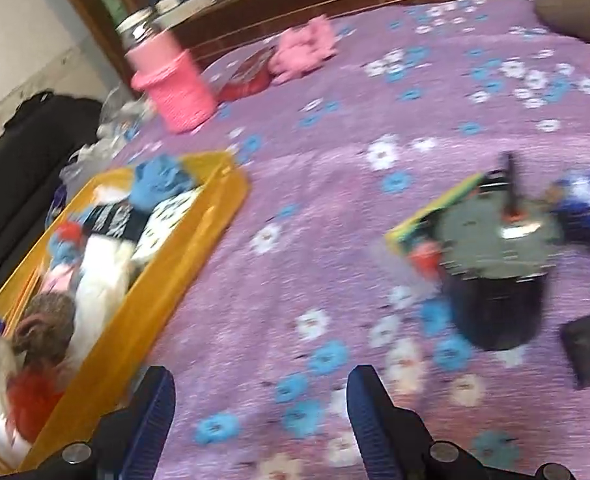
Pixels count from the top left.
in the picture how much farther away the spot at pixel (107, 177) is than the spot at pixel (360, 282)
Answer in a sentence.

The spot at pixel (107, 177) sits 8.0 inches further back.

